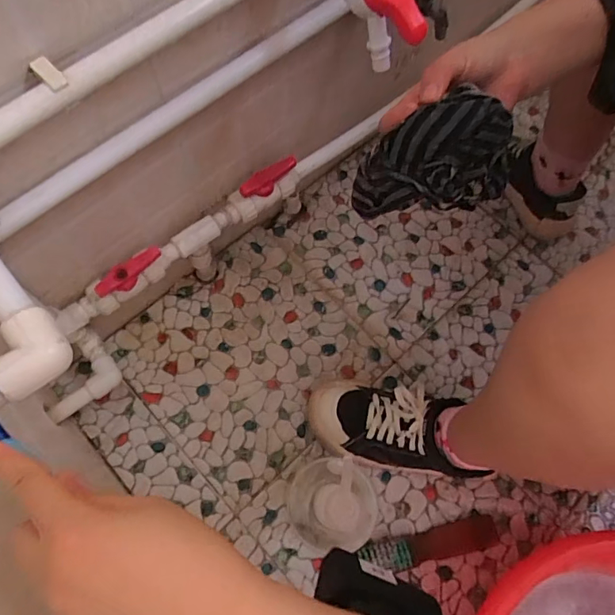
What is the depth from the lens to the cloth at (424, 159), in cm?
34.7
